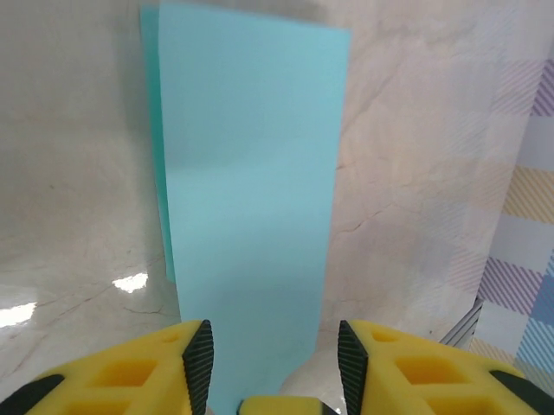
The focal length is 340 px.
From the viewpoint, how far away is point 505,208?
621 mm

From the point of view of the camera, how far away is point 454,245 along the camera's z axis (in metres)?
0.42

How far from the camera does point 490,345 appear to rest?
2.195ft

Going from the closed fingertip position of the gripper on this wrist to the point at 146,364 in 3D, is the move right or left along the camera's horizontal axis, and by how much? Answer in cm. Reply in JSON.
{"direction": "left", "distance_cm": 2.6}

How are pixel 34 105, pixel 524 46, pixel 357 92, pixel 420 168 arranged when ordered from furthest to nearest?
1. pixel 524 46
2. pixel 420 168
3. pixel 357 92
4. pixel 34 105

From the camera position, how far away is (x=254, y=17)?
127 millimetres

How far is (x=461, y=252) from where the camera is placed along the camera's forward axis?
450mm

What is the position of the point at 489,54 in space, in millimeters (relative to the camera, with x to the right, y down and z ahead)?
(212, -151, 328)

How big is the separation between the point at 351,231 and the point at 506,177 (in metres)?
0.42

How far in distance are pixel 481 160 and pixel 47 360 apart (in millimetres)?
453

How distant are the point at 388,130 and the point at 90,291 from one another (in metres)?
0.20

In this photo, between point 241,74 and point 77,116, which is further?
point 241,74

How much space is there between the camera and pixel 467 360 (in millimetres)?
66

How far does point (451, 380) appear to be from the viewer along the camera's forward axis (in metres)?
0.06

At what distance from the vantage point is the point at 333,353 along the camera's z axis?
268 millimetres

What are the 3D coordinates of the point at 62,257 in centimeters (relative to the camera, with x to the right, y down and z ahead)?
(-6.9, 1.6, 11.1)

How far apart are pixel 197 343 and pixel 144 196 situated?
6.6 centimetres

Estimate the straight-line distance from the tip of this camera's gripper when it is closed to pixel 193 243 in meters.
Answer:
0.06

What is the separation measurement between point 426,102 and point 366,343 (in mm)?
240

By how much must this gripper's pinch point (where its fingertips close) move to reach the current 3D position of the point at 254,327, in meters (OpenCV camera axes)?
(-0.010, 0.029, 0.091)

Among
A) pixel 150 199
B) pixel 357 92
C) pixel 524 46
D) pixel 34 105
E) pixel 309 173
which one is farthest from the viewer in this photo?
pixel 524 46

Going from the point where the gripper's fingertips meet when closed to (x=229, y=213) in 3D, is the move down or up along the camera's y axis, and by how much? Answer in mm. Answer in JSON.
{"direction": "up", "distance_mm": 33}

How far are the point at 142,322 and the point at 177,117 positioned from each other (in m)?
0.08

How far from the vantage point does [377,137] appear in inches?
8.92

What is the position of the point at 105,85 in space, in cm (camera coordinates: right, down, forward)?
(-5.2, -3.9, 10.6)

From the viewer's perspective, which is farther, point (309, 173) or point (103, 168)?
point (309, 173)

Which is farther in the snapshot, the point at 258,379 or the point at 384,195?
the point at 384,195
